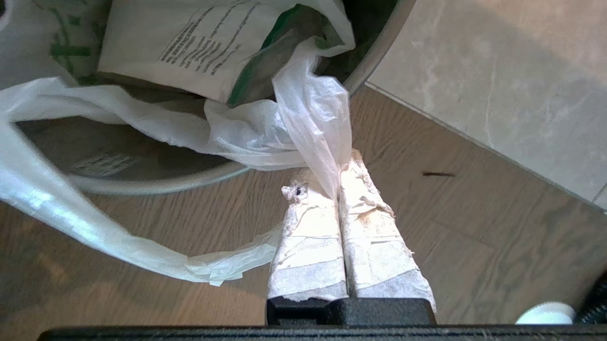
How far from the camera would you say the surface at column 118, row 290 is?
roughly 48.2 cm

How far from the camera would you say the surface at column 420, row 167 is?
roughly 46.4 cm

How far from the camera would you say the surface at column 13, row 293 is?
roughly 46.8 cm

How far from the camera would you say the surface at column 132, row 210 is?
roughly 44.3 cm

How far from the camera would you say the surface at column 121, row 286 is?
roughly 48.1 cm

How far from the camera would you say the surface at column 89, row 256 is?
roughly 46.0 cm

